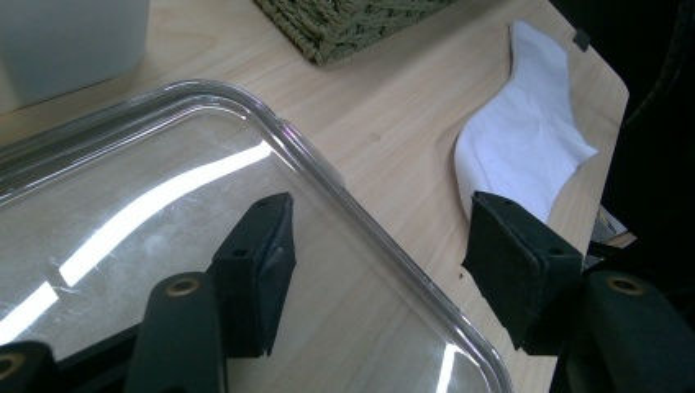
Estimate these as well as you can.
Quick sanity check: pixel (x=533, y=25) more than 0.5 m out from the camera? no
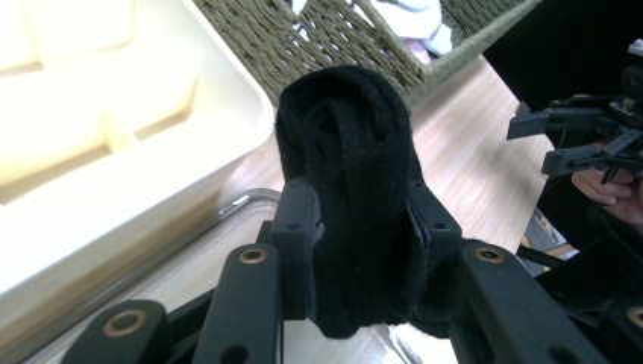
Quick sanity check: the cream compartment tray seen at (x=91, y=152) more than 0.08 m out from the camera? yes
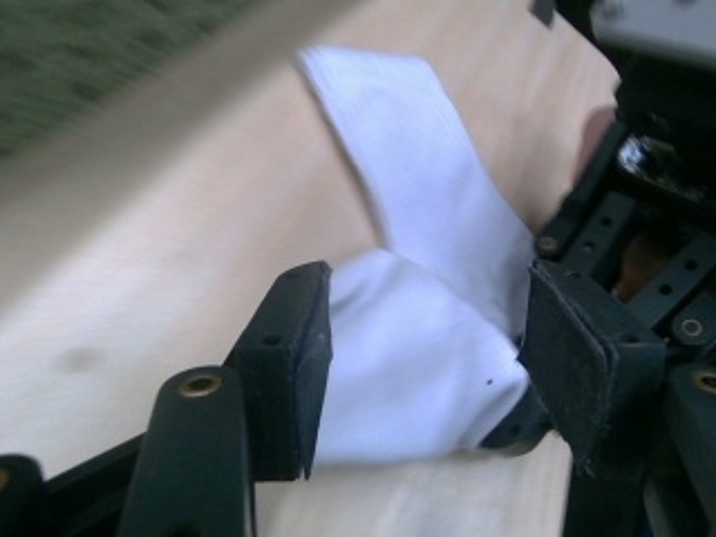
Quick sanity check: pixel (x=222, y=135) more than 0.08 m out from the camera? yes
